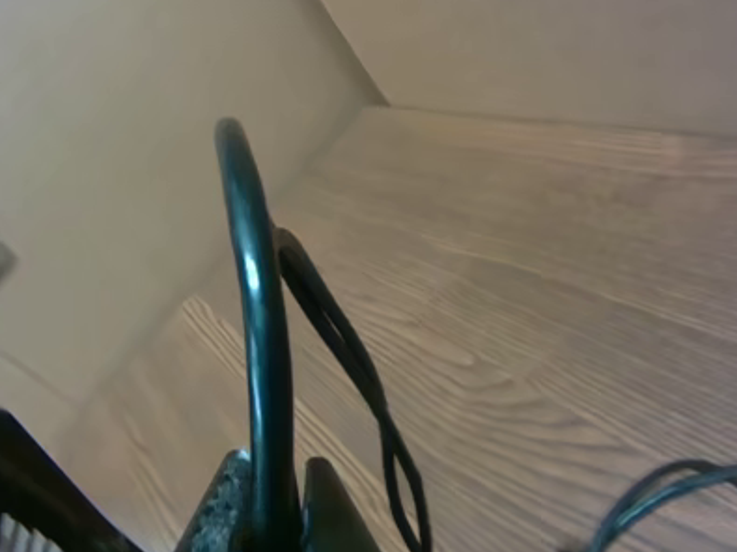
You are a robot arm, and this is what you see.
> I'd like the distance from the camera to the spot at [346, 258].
Around 68.7 cm
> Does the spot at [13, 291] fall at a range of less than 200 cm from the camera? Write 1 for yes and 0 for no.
1
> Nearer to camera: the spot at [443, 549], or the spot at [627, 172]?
The spot at [443, 549]
